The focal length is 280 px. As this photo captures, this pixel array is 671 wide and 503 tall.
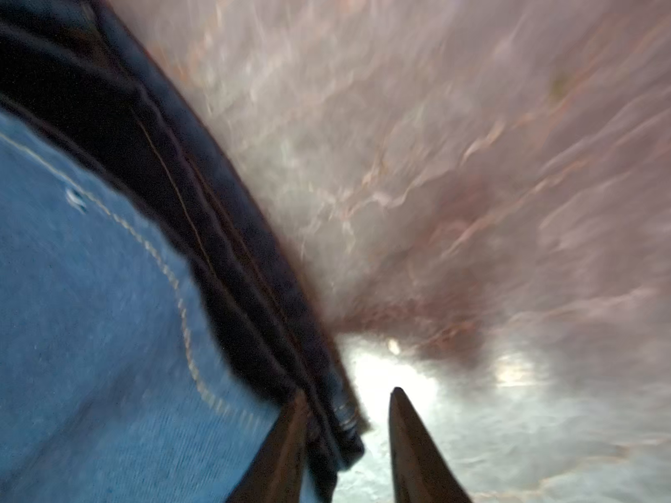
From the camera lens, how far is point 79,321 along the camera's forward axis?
0.396 ft

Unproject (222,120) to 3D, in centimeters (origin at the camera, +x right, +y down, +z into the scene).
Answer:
(-4.9, -5.3, 12.2)

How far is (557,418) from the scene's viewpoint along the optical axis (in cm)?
9.8

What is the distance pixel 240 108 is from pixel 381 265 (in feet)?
0.28

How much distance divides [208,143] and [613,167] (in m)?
0.15

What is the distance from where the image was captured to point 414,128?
99 millimetres

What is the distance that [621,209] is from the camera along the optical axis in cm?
8.4

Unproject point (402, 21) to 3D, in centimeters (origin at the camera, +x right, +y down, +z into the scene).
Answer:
(2.3, -7.4, 9.5)

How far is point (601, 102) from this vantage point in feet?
0.27

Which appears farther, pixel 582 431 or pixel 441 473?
pixel 582 431

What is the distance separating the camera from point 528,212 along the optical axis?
0.301ft

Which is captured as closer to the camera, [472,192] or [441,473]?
[441,473]

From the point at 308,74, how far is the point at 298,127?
0.061 ft

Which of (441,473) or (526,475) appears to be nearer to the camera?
(441,473)

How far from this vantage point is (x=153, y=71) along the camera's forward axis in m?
0.12

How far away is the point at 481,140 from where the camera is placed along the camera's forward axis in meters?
0.09

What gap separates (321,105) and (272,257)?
6.1 centimetres

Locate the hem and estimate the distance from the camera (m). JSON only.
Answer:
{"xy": [337, 418], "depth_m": 0.124}
